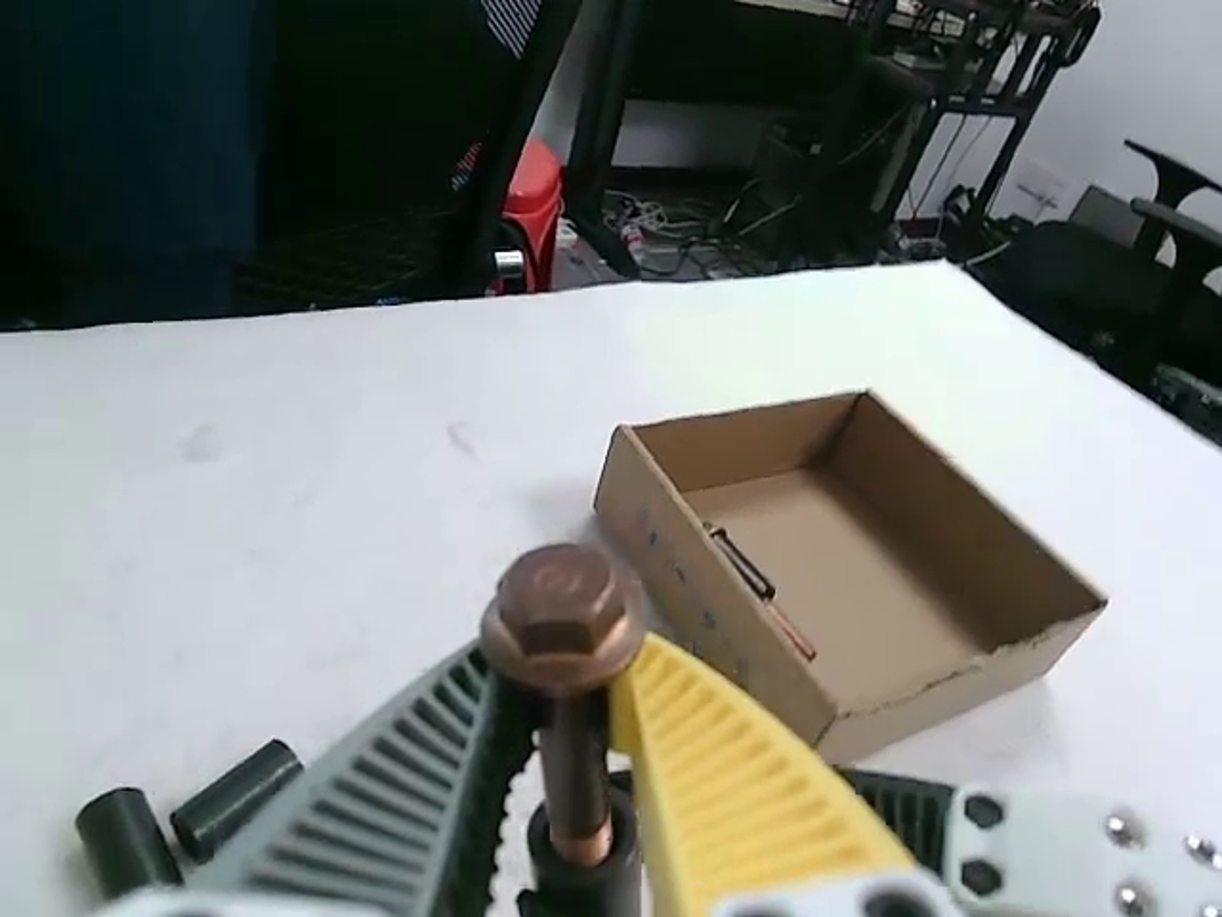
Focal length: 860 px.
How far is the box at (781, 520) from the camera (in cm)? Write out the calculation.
Actual size: about 17.7 cm
Endpoints: (659, 422), (997, 695)
Apparent size = sqrt((997 - 659)^2 + (695 - 422)^2) = 434 px
Depth = focal length * actual size / apparent size = 860 * 17.7 / 434 = 35.1 cm
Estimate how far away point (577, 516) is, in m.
0.39
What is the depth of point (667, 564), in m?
0.35
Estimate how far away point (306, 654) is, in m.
0.31
